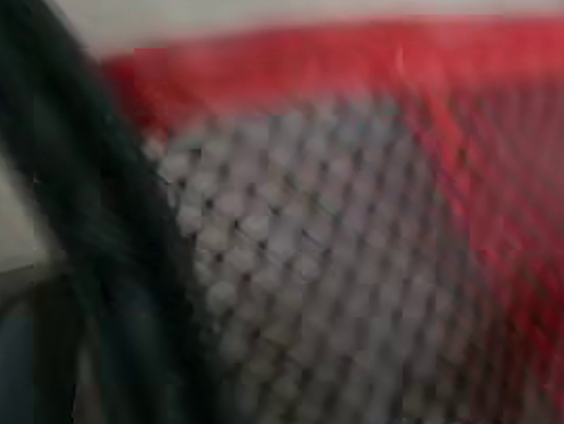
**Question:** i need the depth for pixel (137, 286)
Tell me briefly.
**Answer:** The distance between the lens and pixel (137, 286) is 3.4 inches.

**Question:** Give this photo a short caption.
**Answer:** Blurry close-up of mesh with red trim

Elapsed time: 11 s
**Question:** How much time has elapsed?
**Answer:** The elapsed time is 11 seconds.

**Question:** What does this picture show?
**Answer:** It is a blurry close-up of dark mesh edged with a red band, with a thick dark bar running down the left side.

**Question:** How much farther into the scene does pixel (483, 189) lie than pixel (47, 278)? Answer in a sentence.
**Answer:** Taking pixel (47, 278) as the reference, pixel (483, 189) is farther away by 1.6 inches.

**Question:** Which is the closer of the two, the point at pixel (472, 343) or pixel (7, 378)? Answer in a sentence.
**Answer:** Comparing the point at pixel (472, 343) and pixel (7, 378), the smaller distance from the camera belongs to pixel (7, 378).

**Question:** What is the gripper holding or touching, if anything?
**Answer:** Can't tell; no clear grasp is visible

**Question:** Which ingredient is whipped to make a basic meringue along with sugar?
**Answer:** Egg whites

